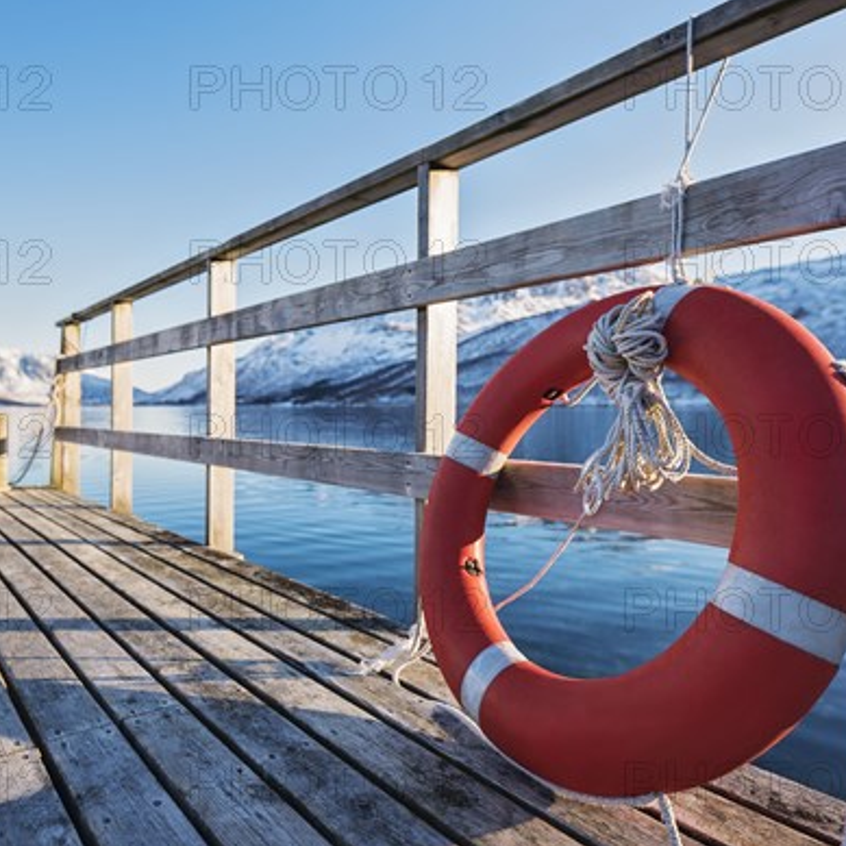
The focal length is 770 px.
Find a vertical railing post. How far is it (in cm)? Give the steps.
Location: (433, 329)
Opposite edges: (416, 594), (442, 172)
Size in the image = sqrt((442 - 416)**2 + (594 - 172)**2) = 423 px
Physical size ~ 106.4 cm
Distance from the camera = focal length * physical size / size in the image = 770 * 106.4 / 423 = 193.7 cm
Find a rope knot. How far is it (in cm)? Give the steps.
Location: (636, 407)
Opposite edges: (633, 299), (638, 492)
Size in the image = sqrt((638 - 633)**2 + (492 - 299)**2) = 193 px
Physical size ~ 31.9 cm
Distance from the camera = focal length * physical size / size in the image = 770 * 31.9 / 193 = 127.3 cm
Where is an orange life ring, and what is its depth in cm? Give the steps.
Location: (755, 590)
Opposite edges: (538, 773), (812, 338)
Size in the image = sqrt((812 - 538)**2 + (773 - 338)**2) = 514 px
Physical size ~ 67.9 cm
Distance from the camera = focal length * physical size / size in the image = 770 * 67.9 / 514 = 101.7 cm
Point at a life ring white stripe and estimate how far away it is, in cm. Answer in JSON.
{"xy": [786, 614], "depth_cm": 95.2}
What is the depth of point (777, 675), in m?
0.96
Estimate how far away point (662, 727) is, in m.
1.01
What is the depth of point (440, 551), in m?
1.42
